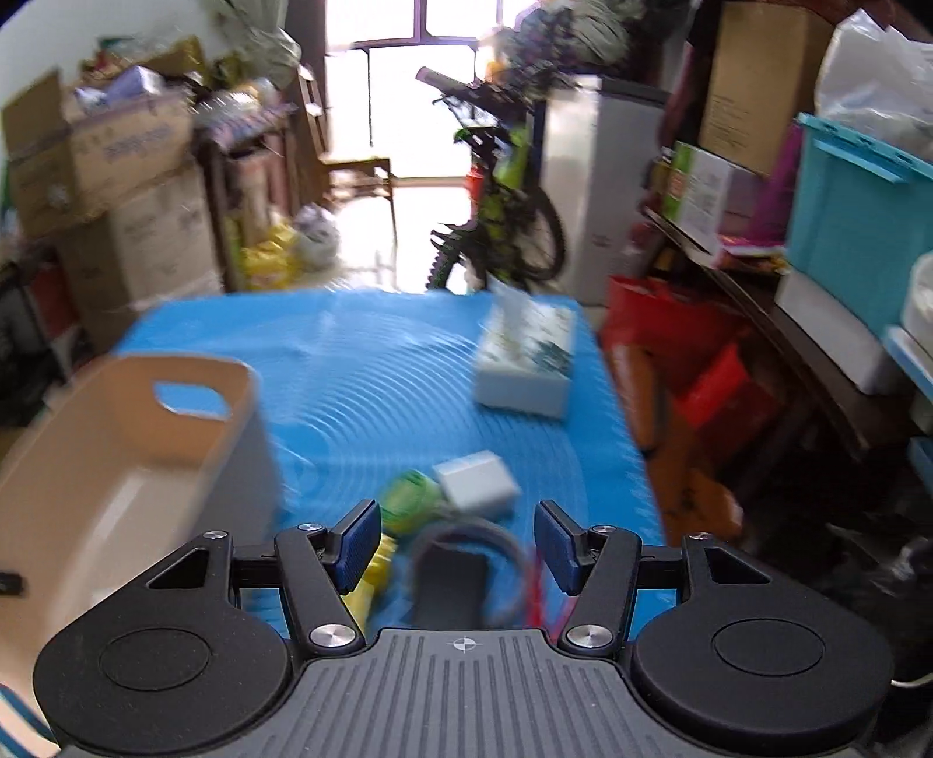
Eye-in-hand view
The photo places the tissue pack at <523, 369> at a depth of 38.6cm.
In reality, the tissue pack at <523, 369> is 8.9cm wide.
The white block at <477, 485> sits 31.7cm from the camera.
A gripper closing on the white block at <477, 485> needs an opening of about 5.2cm.
